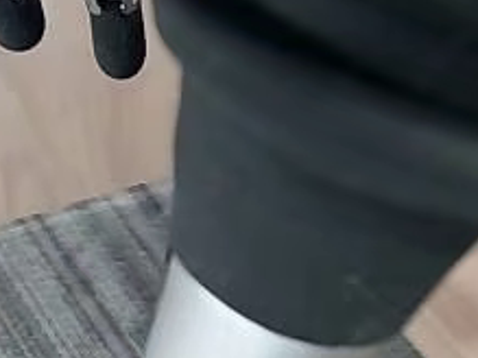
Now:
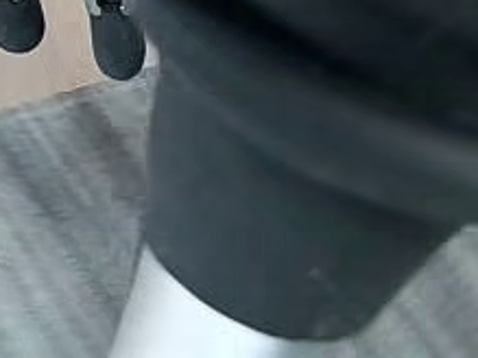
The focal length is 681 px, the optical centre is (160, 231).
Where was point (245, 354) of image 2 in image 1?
on the gripper
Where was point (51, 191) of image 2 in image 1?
out of view
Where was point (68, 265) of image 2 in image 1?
out of view
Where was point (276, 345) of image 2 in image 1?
on the gripper
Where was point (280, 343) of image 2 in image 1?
on the gripper
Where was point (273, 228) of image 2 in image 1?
on the gripper
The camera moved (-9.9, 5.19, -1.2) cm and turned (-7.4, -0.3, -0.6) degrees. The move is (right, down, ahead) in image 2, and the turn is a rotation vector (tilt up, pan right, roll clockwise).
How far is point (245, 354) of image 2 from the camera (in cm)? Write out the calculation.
Same point in image 1: it moves with the camera, so can't triangulate
Depth by eye: about 7.7 cm
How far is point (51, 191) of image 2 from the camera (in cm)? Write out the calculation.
Same point in image 1: out of view, so can't triangulate
Depth by eye: about 62.6 cm
